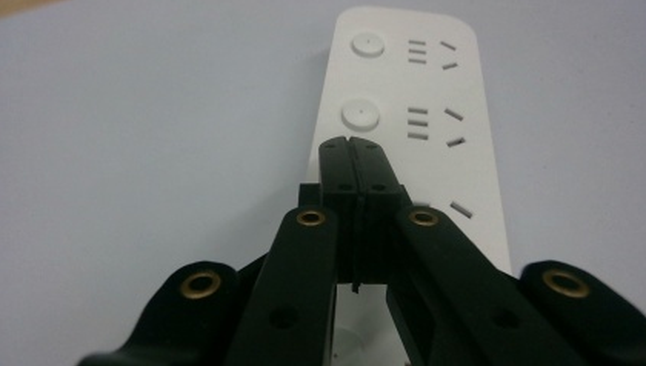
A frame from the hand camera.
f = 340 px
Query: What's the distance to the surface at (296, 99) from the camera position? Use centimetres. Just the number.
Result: 17.9
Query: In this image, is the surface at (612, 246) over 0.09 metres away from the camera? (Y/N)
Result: Y
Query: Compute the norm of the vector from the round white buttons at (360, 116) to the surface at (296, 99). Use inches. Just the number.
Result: 2.3
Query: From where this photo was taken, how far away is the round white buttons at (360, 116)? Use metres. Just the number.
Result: 0.131
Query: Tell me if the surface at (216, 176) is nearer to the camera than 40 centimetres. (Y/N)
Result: Y
